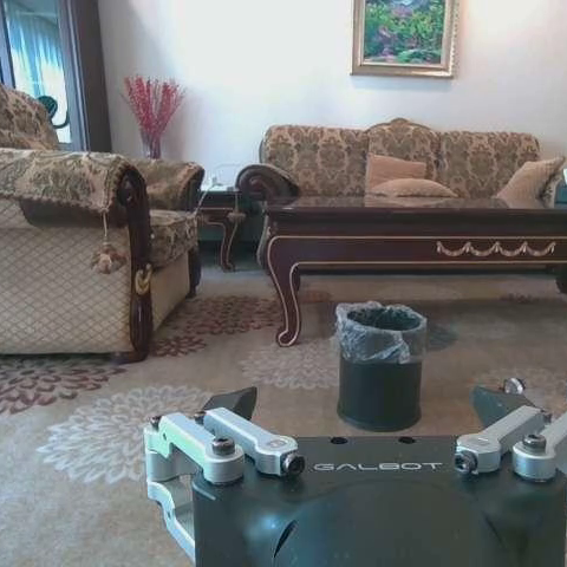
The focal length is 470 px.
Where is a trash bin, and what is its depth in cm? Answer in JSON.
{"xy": [382, 337], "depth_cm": 110.2}
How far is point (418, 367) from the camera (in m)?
1.175
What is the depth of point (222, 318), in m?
2.063
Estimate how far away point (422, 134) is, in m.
3.462
